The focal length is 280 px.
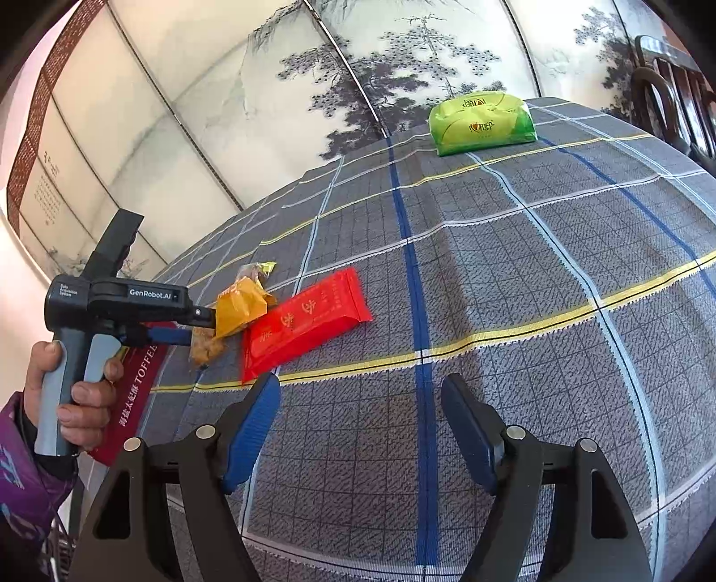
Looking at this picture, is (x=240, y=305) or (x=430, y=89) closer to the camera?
(x=240, y=305)

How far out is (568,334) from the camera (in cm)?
10.9

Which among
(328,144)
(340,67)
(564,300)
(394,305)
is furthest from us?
(328,144)

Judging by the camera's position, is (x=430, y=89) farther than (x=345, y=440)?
Yes

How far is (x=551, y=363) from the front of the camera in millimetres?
105

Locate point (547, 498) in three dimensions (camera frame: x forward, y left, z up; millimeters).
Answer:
(68, -74, -76)

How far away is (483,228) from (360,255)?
10.7 cm

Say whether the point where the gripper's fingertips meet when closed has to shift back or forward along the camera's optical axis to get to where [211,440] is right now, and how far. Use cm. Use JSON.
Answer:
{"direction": "back", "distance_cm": 6.3}

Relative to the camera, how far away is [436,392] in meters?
0.126

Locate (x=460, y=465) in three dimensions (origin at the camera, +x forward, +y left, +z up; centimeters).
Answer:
(9.6, -4.3, -6.9)

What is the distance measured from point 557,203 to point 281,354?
0.242 metres

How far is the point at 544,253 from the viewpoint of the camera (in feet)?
0.478

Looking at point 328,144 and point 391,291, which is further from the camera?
point 328,144

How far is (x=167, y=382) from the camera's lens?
256 mm

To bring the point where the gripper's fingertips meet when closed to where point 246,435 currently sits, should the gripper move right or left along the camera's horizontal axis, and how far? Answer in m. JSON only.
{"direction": "left", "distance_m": 0.037}

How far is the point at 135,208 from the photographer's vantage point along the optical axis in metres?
0.773

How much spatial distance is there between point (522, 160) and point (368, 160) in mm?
280

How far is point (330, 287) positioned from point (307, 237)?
0.136 meters

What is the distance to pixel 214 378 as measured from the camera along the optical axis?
216 mm

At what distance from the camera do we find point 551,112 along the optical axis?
0.977 feet

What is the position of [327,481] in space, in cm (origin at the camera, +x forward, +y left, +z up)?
(11.6, 1.5, -8.9)

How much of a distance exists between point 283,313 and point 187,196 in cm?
84.4

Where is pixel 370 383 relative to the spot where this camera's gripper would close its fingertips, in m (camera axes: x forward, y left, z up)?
(0.017, -0.006, -0.007)

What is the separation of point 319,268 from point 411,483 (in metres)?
0.199

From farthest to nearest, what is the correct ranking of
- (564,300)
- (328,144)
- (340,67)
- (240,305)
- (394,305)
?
(328,144)
(340,67)
(240,305)
(394,305)
(564,300)

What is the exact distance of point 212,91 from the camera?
1.668ft

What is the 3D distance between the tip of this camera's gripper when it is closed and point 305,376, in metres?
0.056
